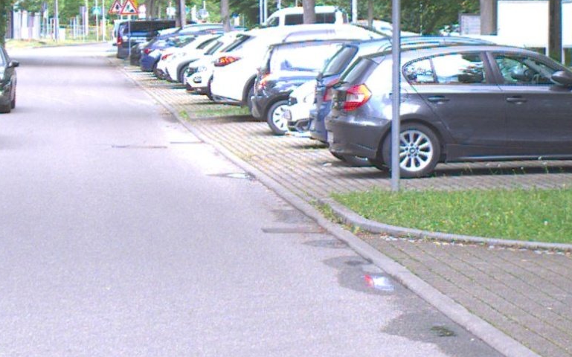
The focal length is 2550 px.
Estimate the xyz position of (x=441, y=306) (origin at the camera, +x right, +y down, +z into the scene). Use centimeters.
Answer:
(93, 76, 1542)

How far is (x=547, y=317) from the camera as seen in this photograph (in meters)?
14.7

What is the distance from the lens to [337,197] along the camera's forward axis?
25127 mm

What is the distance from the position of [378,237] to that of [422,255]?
1505 millimetres

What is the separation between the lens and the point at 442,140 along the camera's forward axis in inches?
1080

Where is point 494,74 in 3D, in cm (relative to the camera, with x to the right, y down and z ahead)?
(228, -113, 2807)

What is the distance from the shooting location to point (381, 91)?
2751cm

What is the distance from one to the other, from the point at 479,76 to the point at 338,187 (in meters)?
2.84

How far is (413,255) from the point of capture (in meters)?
18.6

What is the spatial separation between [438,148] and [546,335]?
44.7 feet

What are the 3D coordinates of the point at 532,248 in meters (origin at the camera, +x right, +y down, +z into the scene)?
(1.83, 0.52, 19.09)

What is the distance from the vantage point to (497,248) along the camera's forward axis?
19230mm

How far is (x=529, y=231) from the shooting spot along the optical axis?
65.1 feet

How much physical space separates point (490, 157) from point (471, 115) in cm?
48

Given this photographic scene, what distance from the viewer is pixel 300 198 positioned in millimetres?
25252

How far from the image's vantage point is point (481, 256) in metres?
18.8
